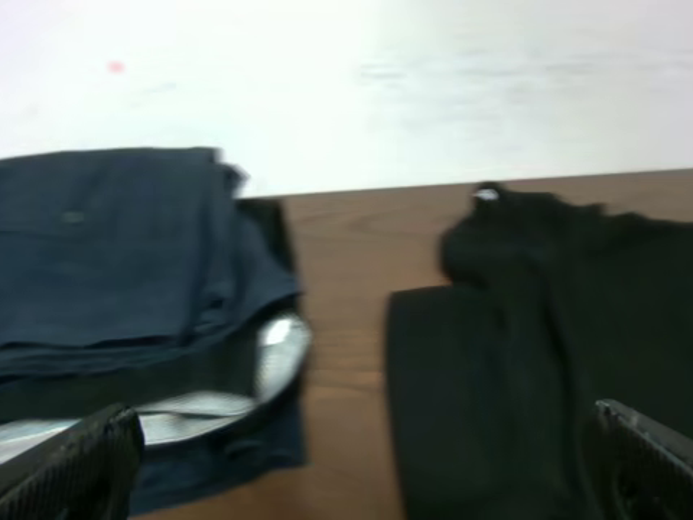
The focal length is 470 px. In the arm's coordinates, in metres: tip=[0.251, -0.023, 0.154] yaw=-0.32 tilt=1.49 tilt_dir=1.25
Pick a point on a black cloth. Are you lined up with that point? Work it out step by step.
Black cloth: at (635, 309)
Spot straight below the gripper: below the image
Gap right in the image ≈ 0.219 m
Gap up in the image ≈ 0.241 m
Image right, in the arm's axes = (cos(yaw), sin(yaw)) = (cos(-0.32), sin(-0.32)) = (0.949, -0.315)
Image up, in the arm's axes = (-sin(yaw), cos(yaw)) = (0.315, 0.949)
Move = gap right × image right + gap up × image up = 0.219 × (0.949, -0.315) + 0.241 × (0.315, 0.949) = (0.284, 0.160) m
Target = tip + move = (0.251, -0.023) + (0.284, 0.160) = (0.535, 0.137) m
Distance to move = √(0.284² + 0.160²) = 0.326 m
Lined up (within 0.02 m)? 0.326 ≥ 0.02, so no
